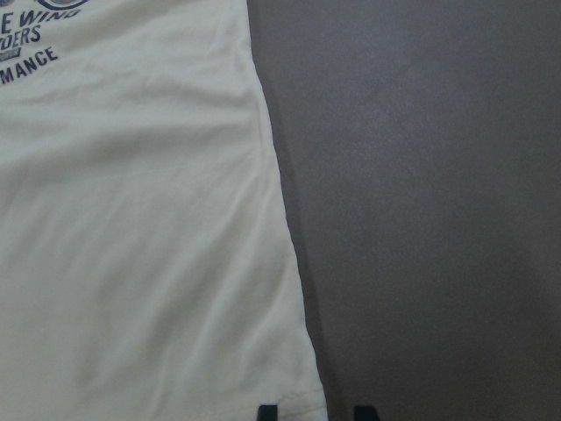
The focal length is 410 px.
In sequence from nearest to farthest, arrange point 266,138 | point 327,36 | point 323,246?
point 323,246, point 266,138, point 327,36

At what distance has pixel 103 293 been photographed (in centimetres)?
18.5

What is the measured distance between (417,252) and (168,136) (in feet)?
0.46

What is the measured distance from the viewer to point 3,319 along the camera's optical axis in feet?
0.60

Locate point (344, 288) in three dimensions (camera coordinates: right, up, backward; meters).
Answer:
(0.027, -0.035, -0.178)

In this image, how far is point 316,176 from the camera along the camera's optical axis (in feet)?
0.67

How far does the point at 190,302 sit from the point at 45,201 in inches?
3.80

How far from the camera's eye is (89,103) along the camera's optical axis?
23.1 centimetres

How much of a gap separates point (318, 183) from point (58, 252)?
131 mm

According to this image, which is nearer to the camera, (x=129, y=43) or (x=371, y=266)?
(x=371, y=266)

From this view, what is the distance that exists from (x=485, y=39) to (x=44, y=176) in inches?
9.98

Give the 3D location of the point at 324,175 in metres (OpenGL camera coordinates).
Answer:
(0.022, 0.017, -0.203)

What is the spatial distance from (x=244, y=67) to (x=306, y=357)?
0.16 metres

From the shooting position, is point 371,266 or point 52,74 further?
point 52,74

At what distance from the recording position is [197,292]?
0.18m

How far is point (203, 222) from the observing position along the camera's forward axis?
19.5cm

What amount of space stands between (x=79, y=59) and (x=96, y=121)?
0.05 m

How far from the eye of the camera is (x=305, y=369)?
0.537 ft

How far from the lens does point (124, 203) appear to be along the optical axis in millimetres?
203

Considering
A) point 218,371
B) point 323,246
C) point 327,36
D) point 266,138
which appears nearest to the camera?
point 218,371

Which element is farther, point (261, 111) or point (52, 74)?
point (52, 74)

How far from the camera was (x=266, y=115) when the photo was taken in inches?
8.60

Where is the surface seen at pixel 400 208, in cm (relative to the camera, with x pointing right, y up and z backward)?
(5.6, 0.0, -19.1)
